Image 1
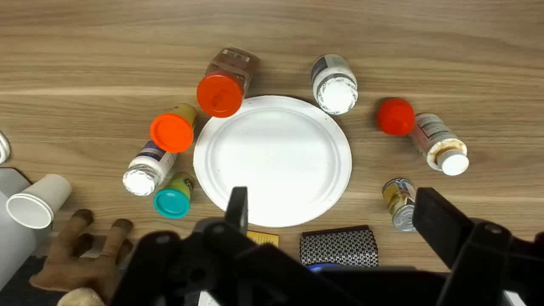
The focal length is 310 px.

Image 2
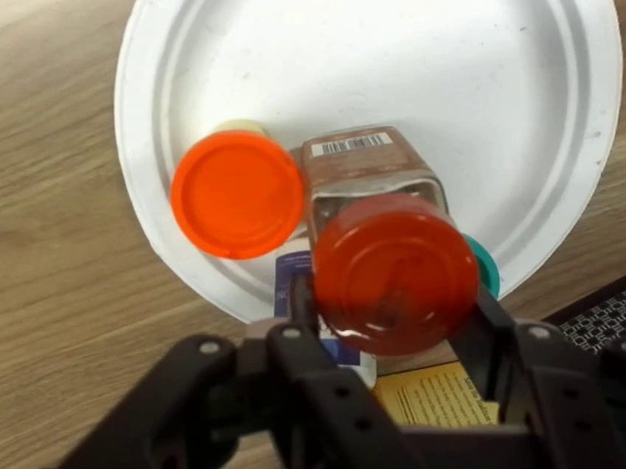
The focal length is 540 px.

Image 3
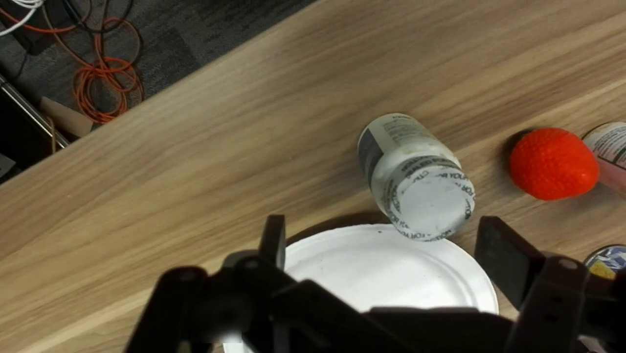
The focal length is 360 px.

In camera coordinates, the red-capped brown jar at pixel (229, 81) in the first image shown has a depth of 0.288 m.
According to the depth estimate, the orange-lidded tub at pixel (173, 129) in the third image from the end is 0.378 m from the camera.
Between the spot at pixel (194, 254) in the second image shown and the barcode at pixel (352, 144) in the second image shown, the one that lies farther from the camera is the spot at pixel (194, 254) in the second image shown.
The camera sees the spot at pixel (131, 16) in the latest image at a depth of 1.168 m.
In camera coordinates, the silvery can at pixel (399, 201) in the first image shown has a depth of 0.416 m.
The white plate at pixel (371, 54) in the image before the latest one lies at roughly 0.240 m from the camera.
